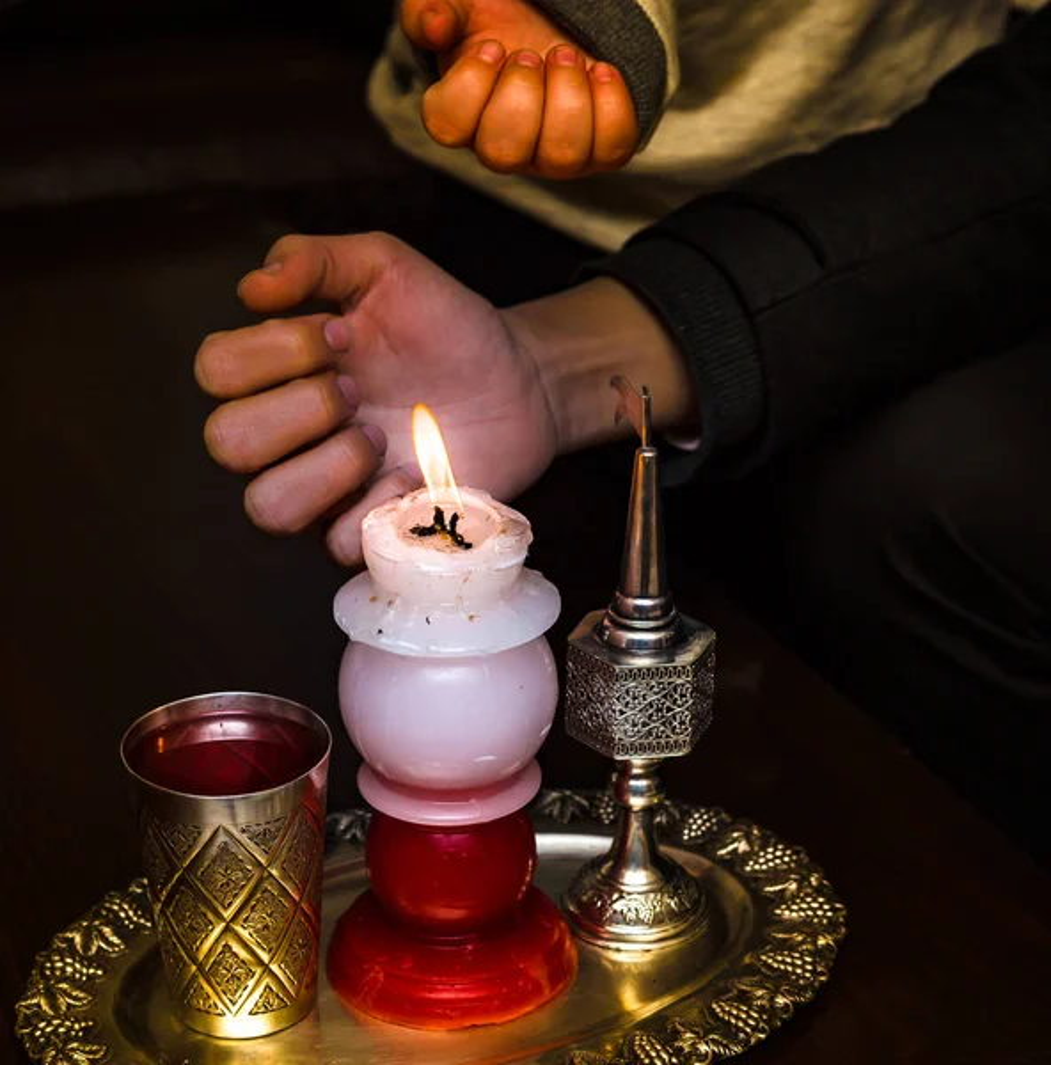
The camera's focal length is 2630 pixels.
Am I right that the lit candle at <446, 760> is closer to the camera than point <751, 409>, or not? yes
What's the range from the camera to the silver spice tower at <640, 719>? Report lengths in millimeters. 827 mm
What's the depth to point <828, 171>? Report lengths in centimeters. 121.9 cm
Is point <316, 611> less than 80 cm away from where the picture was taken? no
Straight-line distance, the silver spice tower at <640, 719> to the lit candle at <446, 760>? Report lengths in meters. 0.070 m
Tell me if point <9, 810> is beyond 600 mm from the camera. yes
